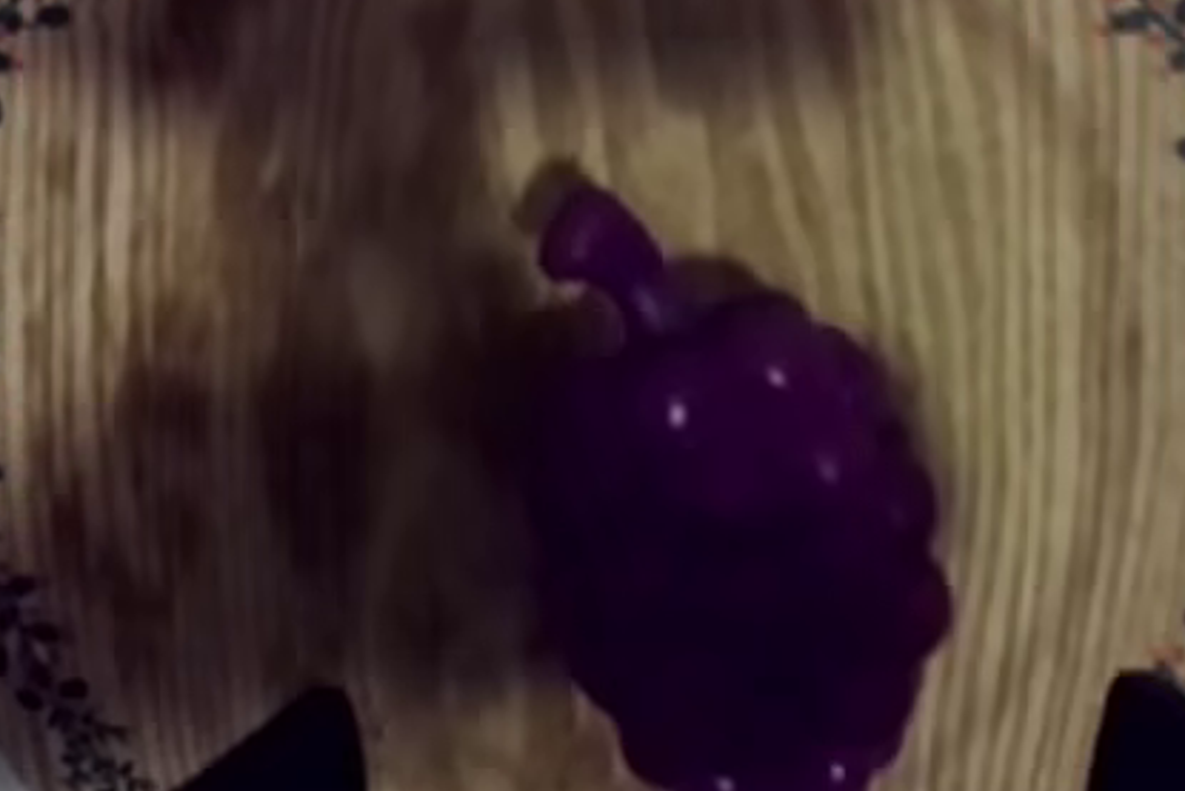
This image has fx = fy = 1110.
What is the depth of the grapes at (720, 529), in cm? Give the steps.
Real size ≈ 7.3 cm
Edge pixels: (540, 547), (935, 508)
Size in the image = √((935 − 540)² + (547 − 508)²) = 397 px
Depth = focal length × real size ÷ size in the image = 1110 × 7.3 ÷ 397 = 20.4 cm
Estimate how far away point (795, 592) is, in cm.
19.3
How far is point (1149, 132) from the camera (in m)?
0.219
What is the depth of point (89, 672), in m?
0.224
